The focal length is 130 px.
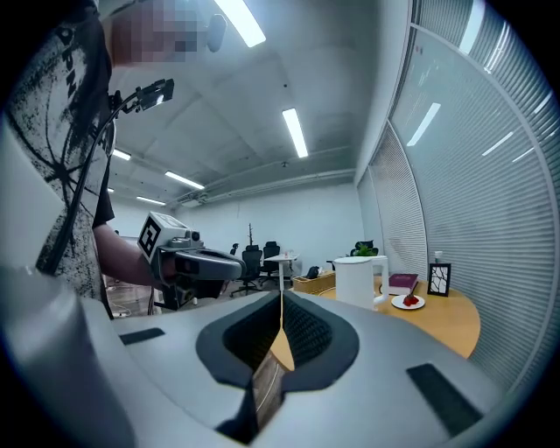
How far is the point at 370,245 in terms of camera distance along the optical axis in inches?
77.09

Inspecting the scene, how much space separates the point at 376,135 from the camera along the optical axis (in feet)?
4.815

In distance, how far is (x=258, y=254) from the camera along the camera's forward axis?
3.014 metres

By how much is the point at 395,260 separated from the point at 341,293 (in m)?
1.744

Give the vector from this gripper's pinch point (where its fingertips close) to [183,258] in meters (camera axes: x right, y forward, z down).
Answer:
(-0.131, 0.053, -0.006)

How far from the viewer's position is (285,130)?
286.1 centimetres

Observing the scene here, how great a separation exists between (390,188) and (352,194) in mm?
1982

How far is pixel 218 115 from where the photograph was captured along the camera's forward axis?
222.5cm

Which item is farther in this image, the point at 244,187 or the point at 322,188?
the point at 244,187

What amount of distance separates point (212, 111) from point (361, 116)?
2.942 m

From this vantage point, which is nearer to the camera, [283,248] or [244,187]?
[283,248]

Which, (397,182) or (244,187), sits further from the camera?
(244,187)

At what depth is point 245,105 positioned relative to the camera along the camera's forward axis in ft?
6.839

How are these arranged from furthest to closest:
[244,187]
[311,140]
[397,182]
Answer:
[244,187]
[311,140]
[397,182]

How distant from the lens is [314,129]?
275.0cm

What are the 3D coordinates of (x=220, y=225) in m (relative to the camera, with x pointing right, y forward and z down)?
(-2.321, 4.769, -0.005)

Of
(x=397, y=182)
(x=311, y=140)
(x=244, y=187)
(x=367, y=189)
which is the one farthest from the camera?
(x=244, y=187)

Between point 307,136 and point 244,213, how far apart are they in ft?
10.093

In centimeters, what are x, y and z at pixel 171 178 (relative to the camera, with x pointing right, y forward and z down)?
(-419.0, 407.6, -179.0)

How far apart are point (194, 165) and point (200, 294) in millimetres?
4946

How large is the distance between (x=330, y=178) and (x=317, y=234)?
1.692 metres

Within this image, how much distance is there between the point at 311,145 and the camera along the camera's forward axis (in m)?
3.330

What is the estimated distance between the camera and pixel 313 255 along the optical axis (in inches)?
139.81

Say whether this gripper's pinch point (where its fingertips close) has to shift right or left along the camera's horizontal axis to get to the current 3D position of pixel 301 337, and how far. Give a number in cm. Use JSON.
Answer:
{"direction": "right", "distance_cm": 2.0}

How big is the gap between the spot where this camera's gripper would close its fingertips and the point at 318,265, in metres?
3.666

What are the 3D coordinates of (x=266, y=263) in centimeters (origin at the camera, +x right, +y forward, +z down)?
(-40.2, 355.2, 106.0)

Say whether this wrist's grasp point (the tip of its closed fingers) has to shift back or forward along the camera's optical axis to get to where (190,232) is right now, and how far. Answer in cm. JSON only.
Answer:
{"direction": "forward", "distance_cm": 10.8}
